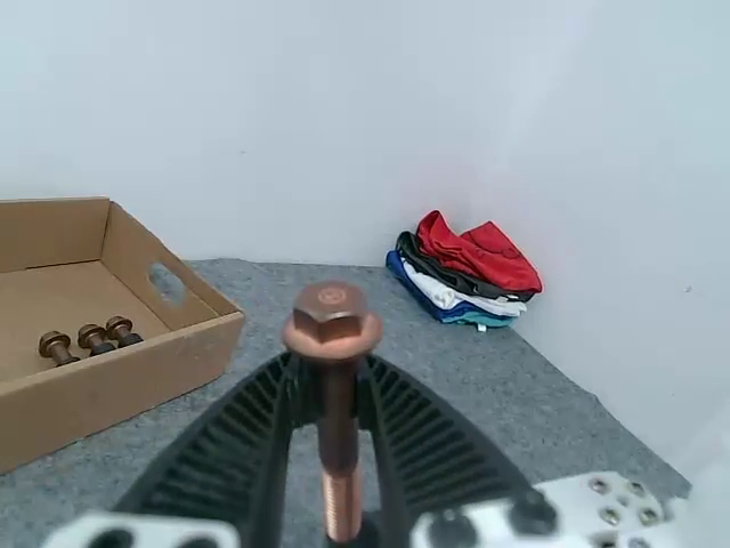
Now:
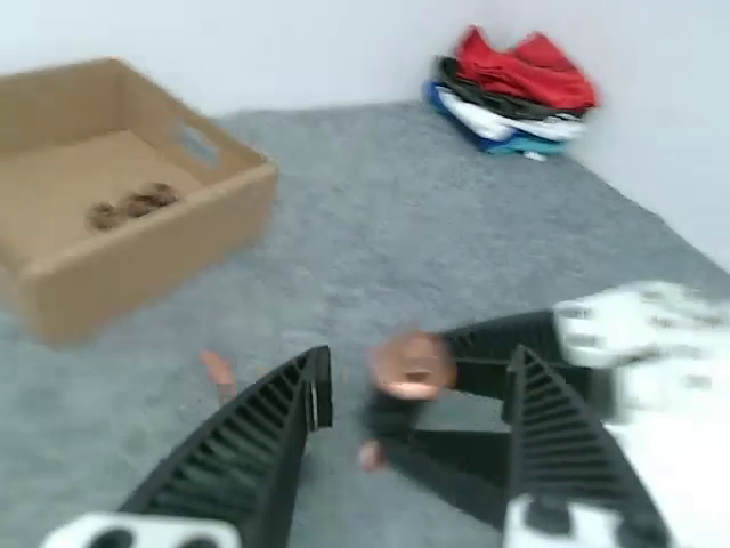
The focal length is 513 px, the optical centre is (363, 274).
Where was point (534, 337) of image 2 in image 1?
hidden
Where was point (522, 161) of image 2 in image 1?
[473, 332]
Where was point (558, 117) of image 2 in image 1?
[507, 297]
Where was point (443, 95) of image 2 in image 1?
[406, 265]
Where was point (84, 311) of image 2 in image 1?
[18, 443]
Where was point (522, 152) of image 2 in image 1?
[473, 324]
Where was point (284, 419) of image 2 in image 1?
on the gripper
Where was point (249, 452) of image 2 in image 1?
on the gripper
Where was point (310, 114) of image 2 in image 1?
[280, 268]
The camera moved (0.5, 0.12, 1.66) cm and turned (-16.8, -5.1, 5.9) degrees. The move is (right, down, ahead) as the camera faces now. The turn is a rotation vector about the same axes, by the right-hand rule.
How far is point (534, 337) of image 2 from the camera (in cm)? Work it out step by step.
In image 1: hidden, so can't triangulate
Depth ≈ 16.3 cm
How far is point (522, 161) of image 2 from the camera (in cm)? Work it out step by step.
In image 1: (473, 332)
Lens distortion: small
Without the rotation = (473, 332) rotated by (16.8, 5.1, -5.9) degrees = (522, 165)
Shift in y = 165 - 161 = 4 px, too small to triangulate
Depth ≈ 67.5 cm
